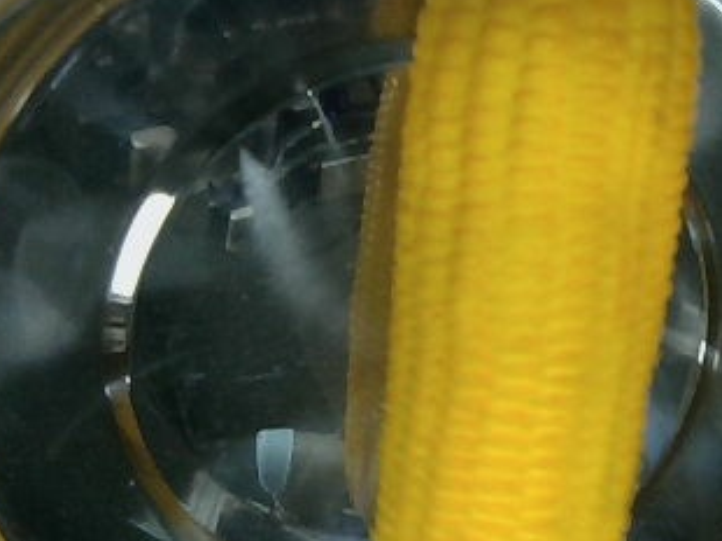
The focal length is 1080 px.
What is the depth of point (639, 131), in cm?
15.8
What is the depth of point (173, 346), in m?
0.25
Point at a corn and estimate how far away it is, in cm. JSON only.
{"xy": [541, 176], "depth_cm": 15.6}
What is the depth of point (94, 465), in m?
0.24
